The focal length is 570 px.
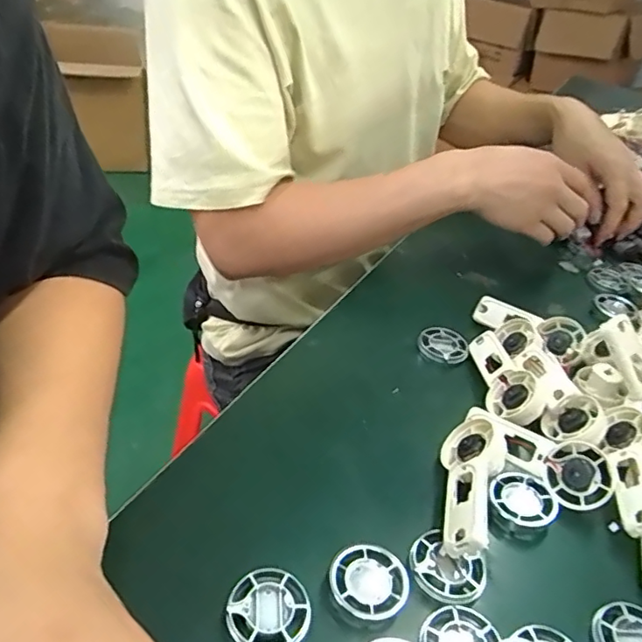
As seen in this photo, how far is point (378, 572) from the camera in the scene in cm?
29.5

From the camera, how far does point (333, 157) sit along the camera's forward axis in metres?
0.54

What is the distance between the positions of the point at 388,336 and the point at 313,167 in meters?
0.18

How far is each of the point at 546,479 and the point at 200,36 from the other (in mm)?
410

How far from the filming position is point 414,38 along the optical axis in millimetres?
556

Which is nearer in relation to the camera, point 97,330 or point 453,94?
point 97,330

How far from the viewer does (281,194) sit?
0.50 m

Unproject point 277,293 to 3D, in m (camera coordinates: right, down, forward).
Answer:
(-0.048, -0.031, 0.641)

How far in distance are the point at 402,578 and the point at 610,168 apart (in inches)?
19.54

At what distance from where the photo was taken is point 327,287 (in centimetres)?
65.4

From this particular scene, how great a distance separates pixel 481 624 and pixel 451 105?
670mm

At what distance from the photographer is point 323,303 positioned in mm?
665

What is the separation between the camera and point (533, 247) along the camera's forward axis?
68.9cm

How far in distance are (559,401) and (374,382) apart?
0.424ft

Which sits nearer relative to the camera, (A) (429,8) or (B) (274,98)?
(B) (274,98)

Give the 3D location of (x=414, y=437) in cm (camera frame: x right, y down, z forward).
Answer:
(6.3, 7.9, 39.0)

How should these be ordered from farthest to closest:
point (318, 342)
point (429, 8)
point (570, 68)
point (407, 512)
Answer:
point (570, 68)
point (429, 8)
point (318, 342)
point (407, 512)

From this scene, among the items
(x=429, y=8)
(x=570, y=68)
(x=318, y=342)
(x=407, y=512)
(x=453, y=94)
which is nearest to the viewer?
(x=407, y=512)

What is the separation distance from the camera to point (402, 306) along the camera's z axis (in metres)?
0.51

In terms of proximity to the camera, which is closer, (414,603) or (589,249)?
(414,603)

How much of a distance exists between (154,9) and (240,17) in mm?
82

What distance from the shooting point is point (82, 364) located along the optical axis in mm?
294

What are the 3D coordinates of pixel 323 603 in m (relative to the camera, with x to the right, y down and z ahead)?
(0.001, 0.141, 0.287)
